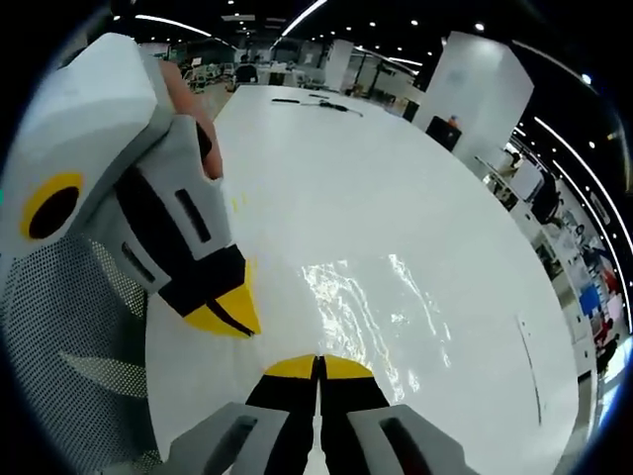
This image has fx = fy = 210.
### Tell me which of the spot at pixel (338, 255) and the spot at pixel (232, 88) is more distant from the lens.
The spot at pixel (232, 88)

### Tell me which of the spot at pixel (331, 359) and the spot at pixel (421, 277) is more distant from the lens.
The spot at pixel (421, 277)

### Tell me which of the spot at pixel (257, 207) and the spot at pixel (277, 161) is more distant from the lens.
The spot at pixel (277, 161)

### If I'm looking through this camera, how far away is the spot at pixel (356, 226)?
296 millimetres

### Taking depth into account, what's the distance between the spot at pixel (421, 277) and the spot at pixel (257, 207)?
247 millimetres

